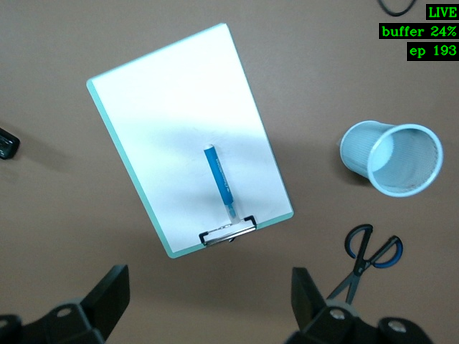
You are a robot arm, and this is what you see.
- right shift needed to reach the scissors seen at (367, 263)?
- yes
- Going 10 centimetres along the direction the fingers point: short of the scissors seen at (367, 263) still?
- yes
